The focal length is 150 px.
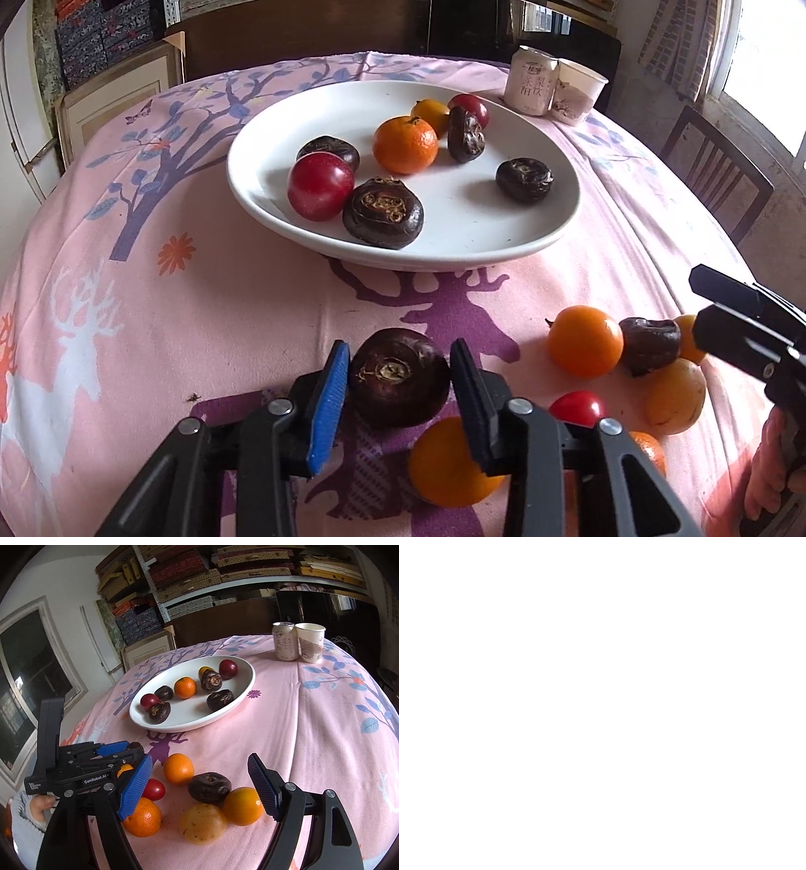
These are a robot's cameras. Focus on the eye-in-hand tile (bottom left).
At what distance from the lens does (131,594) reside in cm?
110.3

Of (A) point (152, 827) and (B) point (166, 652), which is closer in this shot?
(A) point (152, 827)

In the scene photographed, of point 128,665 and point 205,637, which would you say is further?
point 128,665

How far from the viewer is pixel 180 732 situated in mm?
245

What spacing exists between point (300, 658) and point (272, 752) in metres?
0.28

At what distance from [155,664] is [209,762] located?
52.3 cm

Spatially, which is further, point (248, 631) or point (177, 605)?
point (177, 605)

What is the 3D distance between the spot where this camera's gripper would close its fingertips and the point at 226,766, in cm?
6.0

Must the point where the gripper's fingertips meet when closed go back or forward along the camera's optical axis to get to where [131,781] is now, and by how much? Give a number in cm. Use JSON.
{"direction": "back", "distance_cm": 5.1}

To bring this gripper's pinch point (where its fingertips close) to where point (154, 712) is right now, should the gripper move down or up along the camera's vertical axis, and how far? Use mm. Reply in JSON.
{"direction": "up", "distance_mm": 42}

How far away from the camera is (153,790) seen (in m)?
0.15

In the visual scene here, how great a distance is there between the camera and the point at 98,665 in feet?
3.98

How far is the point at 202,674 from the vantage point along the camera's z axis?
0.30m

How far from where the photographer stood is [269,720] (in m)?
0.20

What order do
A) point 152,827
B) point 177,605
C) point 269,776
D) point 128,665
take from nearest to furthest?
point 269,776, point 152,827, point 177,605, point 128,665

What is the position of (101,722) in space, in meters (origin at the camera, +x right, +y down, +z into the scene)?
(-0.281, 0.020, 0.372)

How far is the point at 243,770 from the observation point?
16.4cm

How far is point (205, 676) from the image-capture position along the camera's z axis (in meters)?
0.28

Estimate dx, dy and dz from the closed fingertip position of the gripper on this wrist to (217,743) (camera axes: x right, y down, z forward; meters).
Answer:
(0.021, 0.002, 0.077)

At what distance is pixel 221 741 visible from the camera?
0.678 ft

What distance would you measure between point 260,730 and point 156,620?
1.45 metres

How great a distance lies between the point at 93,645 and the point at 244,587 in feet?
4.72

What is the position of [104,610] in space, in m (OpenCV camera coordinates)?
(-1.026, -1.109, 1.098)

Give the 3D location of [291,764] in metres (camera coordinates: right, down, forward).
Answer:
(0.102, 0.055, 0.144)

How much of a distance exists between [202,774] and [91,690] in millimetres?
1472

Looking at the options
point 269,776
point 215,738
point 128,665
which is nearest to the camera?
point 269,776

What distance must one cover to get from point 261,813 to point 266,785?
0.05m
